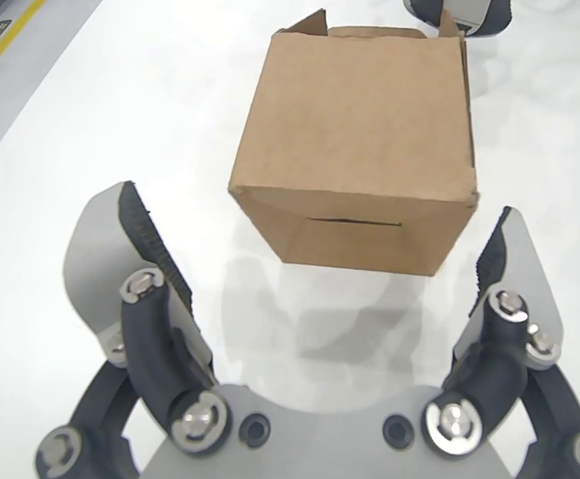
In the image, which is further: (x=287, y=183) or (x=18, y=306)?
(x=18, y=306)

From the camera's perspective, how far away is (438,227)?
113mm

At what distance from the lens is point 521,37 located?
0.695ft

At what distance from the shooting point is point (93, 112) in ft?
0.85

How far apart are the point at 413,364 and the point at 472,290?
0.05 meters

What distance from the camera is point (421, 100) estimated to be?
0.359ft

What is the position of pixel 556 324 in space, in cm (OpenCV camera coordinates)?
(6.7, 2.2, 7.8)

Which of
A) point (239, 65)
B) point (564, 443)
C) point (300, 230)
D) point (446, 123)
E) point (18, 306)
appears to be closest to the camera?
point (564, 443)

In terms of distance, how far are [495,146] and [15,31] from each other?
2263 mm

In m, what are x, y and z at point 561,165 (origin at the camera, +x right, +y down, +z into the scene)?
(0.159, -0.042, 0.173)

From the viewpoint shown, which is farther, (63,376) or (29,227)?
(29,227)

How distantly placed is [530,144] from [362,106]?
139 mm

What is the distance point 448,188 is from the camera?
9.5cm

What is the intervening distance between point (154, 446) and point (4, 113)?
1.68 m

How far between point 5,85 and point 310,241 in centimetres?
186.3

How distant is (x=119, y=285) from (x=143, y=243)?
1.2cm

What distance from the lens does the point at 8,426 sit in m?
0.18

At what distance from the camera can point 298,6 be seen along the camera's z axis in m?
0.27

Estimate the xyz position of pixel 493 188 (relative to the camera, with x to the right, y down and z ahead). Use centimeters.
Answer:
(11.6, -2.8, 17.6)

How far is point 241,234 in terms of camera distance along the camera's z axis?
196 millimetres

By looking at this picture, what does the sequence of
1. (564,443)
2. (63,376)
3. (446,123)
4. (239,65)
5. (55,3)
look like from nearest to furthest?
(564,443), (446,123), (63,376), (239,65), (55,3)

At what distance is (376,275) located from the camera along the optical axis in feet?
0.56

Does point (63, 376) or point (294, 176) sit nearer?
point (294, 176)
